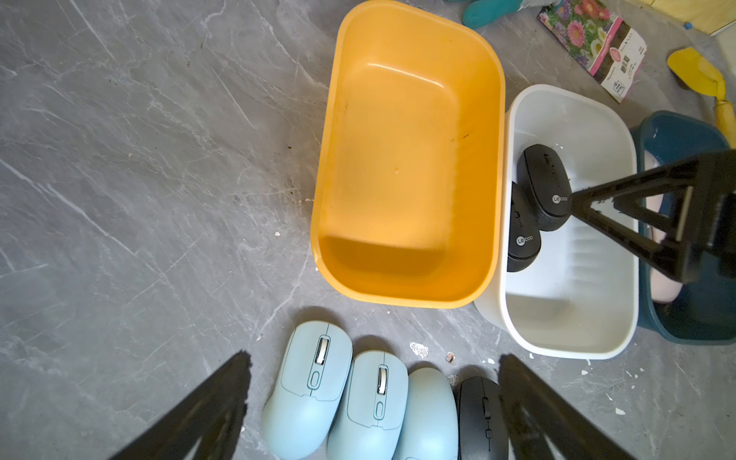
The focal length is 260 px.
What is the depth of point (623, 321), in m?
0.251
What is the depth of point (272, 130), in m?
0.256
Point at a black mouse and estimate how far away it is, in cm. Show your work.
Location: (540, 168)
Edges: (528, 147), (563, 223)
Apparent size = sqrt((563 - 528)**2 + (223 - 147)**2) = 84 px
Real size ~ 8.8 cm
Depth = focal length * real size / apparent size = 260 * 8.8 / 84 = 27.2 cm
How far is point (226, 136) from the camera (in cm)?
24.5
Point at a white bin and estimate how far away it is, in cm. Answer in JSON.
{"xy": [565, 305], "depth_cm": 30.3}
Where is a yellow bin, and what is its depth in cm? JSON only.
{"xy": [407, 195], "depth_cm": 27.9}
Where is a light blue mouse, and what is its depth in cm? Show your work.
Location: (303, 403)
Edges: (276, 380), (338, 403)
Apparent size = sqrt((338 - 276)**2 + (403 - 380)**2) = 66 px
Real size ~ 5.4 cm
Depth = focal length * real size / apparent size = 260 * 5.4 / 66 = 21.3 cm
